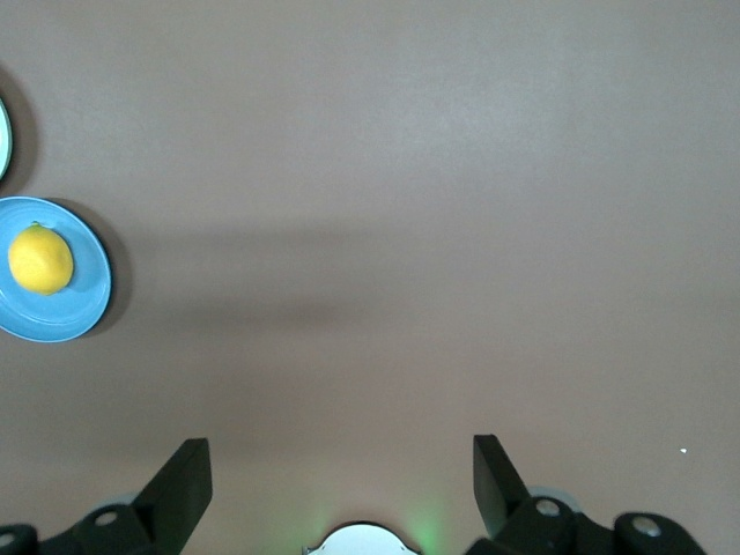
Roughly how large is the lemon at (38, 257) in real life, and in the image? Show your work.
True size ≈ 8.3 cm
Edges: (22, 231), (58, 290)
Size in the image = √((58 − 22)² + (290 − 231)²) = 69 px
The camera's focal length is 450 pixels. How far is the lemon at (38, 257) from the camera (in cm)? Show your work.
Distance from the camera = focal length × true size / size in the image = 450 × 8.3 / 69 = 54.1 cm
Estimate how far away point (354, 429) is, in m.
0.66
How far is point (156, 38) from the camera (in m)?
0.54
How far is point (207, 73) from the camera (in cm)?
54.4
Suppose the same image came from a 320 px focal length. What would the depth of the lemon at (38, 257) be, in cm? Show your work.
Distance from the camera = focal length × true size / size in the image = 320 × 8.3 / 69 = 38.5 cm
